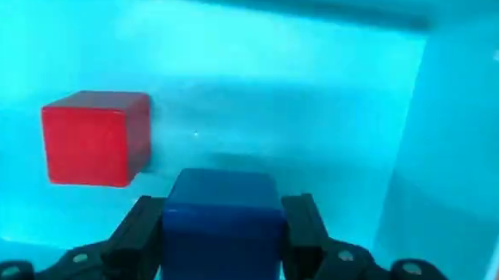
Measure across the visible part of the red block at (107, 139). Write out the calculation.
True size ≈ 6.5 cm
Edges: (43, 139), (150, 139)
Size in the image = 150 - 43 = 107 px
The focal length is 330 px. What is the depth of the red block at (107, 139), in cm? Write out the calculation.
Distance from the camera = focal length * true size / size in the image = 330 * 6.5 / 107 = 20.0 cm
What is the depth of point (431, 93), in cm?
21.9
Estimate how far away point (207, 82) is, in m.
0.235
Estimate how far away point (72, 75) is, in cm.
23.4
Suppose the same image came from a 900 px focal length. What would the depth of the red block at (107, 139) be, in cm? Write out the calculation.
Distance from the camera = focal length * true size / size in the image = 900 * 6.5 / 107 = 54.7 cm
